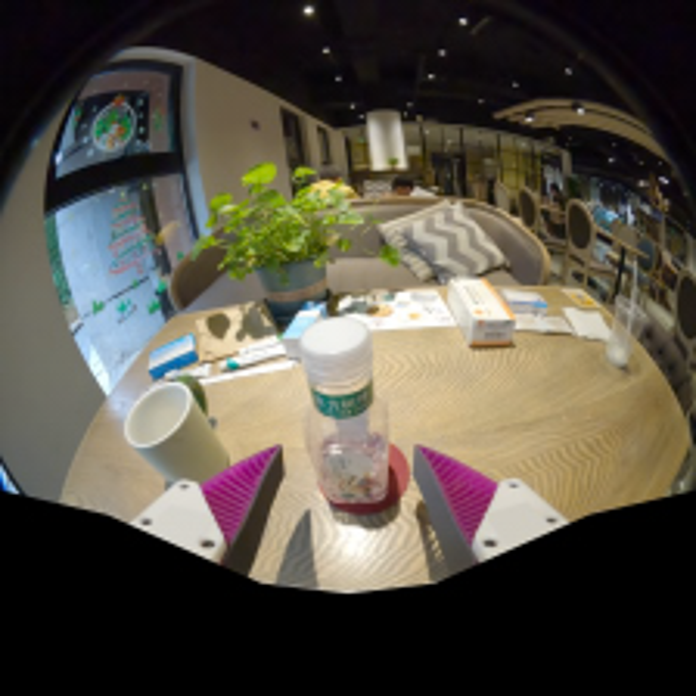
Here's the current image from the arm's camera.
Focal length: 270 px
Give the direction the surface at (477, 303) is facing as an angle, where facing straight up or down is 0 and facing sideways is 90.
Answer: 1°
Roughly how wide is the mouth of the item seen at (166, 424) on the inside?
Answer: 0.078 m
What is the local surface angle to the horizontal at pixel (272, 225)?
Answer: 66°
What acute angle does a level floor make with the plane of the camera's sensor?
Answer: 54°
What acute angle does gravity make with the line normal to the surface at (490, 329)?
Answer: 89°
